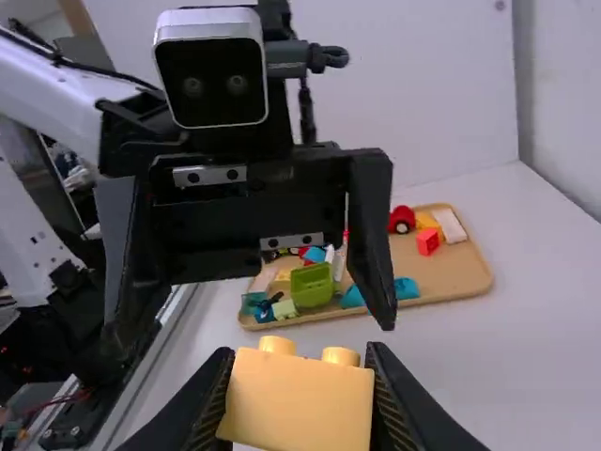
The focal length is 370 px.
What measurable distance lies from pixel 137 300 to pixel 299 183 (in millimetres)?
92

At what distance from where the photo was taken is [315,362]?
8.2 centimetres

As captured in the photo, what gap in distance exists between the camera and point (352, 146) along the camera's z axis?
0.805m

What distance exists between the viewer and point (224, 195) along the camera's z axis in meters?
0.200

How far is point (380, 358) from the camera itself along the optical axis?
0.264 ft

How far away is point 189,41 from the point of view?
0.423 feet

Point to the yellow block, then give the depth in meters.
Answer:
(298,397), 0.079 meters

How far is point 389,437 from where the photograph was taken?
7.3cm

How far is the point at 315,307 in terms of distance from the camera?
55.9 centimetres

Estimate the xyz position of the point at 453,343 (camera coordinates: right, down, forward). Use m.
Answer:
(0.180, 0.135, 0.435)

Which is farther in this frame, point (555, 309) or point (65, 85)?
point (555, 309)

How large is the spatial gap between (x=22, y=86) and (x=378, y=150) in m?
0.266

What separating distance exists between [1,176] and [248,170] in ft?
1.110

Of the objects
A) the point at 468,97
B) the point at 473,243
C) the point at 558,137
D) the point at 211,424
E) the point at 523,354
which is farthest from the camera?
the point at 468,97

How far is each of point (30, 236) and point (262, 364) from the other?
0.420 m

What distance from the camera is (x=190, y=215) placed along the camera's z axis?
196 mm

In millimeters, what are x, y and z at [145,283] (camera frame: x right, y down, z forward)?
(-72, 25, 170)

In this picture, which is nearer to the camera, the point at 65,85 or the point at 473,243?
the point at 65,85
